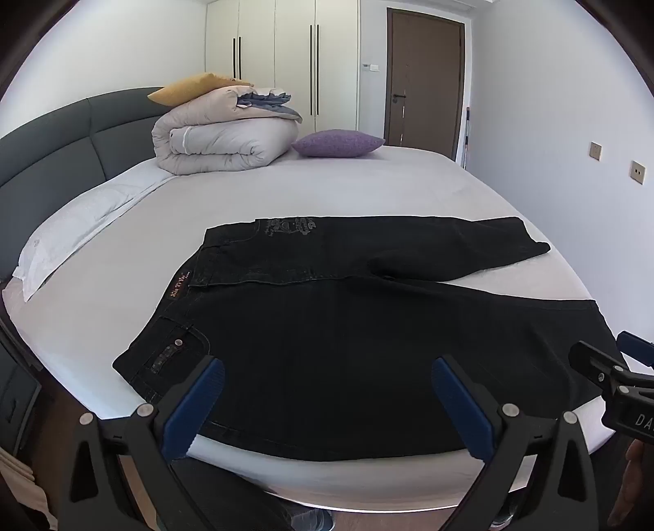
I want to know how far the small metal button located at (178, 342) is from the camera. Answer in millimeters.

Around 261 mm.

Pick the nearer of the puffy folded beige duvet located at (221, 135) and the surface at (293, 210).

The surface at (293, 210) is closest.

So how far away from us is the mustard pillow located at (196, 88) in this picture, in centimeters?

Close to 76.0 cm.

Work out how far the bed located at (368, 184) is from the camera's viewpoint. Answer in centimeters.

About 77.4 cm from the camera.

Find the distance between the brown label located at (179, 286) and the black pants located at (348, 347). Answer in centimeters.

My estimate is 27.2 cm.

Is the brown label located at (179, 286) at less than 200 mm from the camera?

no

